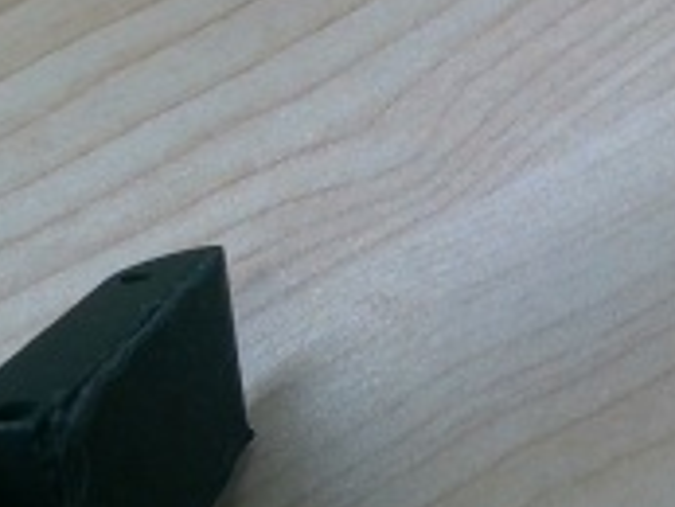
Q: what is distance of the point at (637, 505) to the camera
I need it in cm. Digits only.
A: 9.4
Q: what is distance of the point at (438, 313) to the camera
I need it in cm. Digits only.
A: 11.0
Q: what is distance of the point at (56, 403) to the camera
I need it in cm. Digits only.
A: 7.0
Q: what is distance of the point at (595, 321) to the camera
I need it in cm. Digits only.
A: 10.6
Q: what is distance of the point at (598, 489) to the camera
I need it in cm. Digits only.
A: 9.6
